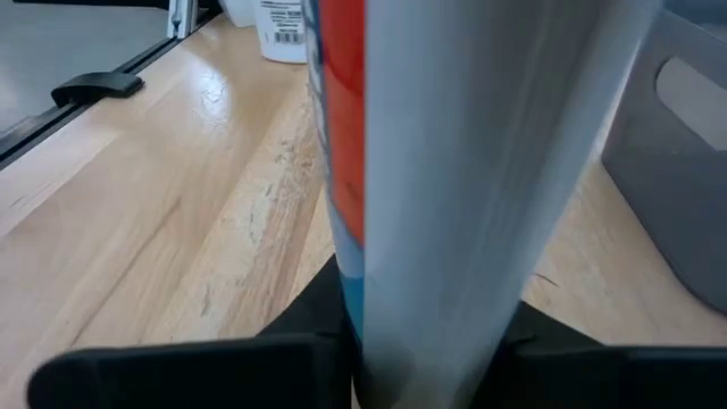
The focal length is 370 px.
(1) As seen in the photo, which lies farther from the camera: pixel x=109, y=65 or pixel x=621, y=301?
A. pixel x=109, y=65
B. pixel x=621, y=301
Solution: A
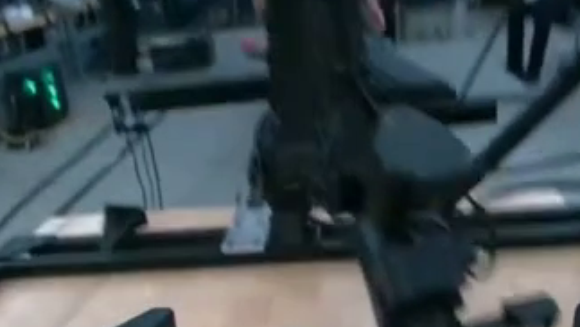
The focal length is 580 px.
(2) As seen in the photo, which lies farther from the camera: pixel x=451, y=317 or pixel x=264, y=155?
A. pixel x=264, y=155
B. pixel x=451, y=317
Solution: A
